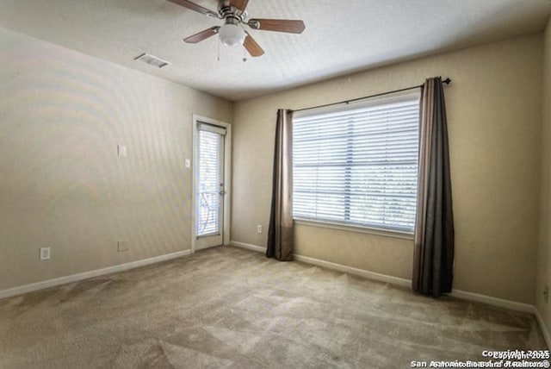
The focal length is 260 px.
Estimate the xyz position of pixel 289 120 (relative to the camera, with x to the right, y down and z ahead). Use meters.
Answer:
(0.22, -1.00, 4.10)

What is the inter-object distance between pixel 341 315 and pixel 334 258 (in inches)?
51.2

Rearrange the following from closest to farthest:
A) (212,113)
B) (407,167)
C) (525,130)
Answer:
(525,130) → (407,167) → (212,113)

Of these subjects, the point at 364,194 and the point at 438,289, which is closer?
the point at 438,289

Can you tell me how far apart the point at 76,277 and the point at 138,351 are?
1822mm

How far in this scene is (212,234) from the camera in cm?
470

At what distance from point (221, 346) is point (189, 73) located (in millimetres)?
3284

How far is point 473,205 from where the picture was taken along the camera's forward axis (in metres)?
2.73

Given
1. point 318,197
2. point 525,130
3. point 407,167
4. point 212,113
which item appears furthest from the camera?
point 212,113

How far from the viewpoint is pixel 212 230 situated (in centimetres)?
470

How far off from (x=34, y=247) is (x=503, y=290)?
15.8 ft

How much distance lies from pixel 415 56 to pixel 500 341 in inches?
111

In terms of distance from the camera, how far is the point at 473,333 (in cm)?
213

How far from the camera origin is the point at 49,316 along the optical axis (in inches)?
89.4

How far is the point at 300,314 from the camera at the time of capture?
242 cm

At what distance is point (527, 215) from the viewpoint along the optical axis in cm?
249

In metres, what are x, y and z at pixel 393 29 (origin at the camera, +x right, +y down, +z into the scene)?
(1.10, -1.45, 2.48)

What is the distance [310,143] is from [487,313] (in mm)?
2776

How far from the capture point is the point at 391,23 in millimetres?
2391

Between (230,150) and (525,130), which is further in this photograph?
(230,150)

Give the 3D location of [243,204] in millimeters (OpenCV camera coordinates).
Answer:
(-587, 368, 4797)

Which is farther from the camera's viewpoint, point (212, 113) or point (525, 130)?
point (212, 113)

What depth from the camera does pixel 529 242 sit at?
248 centimetres
